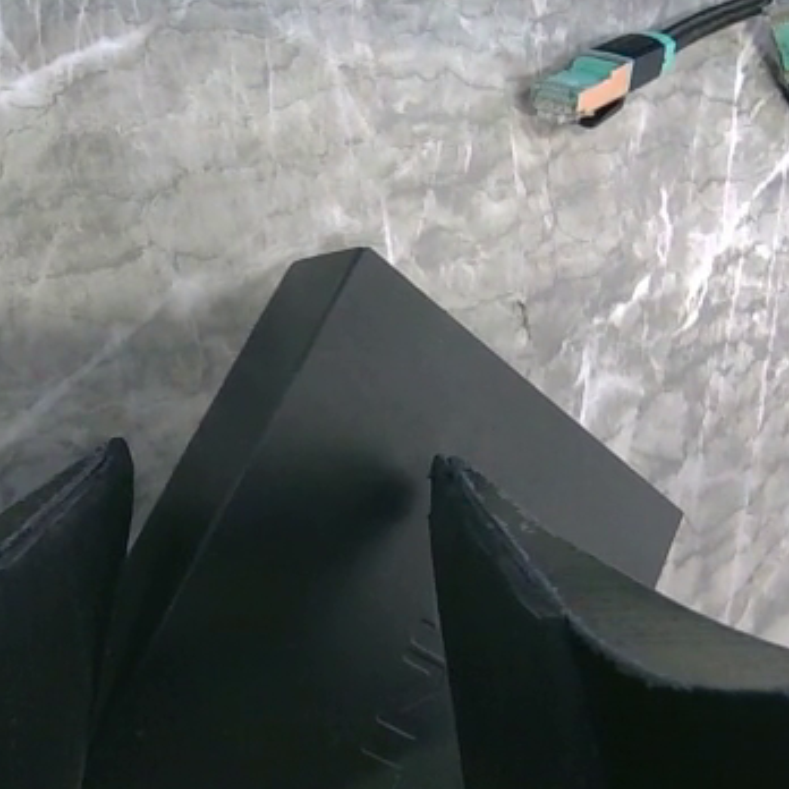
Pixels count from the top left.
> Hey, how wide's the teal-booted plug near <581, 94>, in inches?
0.6 in wide.
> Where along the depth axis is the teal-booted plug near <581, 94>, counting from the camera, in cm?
It's about 19.7 cm away.
